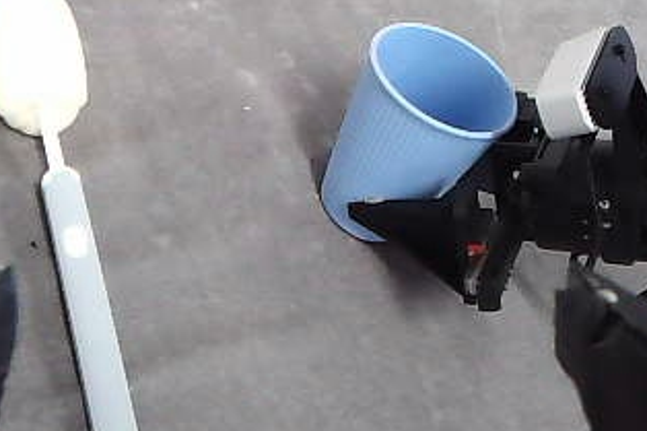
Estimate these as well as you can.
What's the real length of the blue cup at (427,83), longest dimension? 5 inches
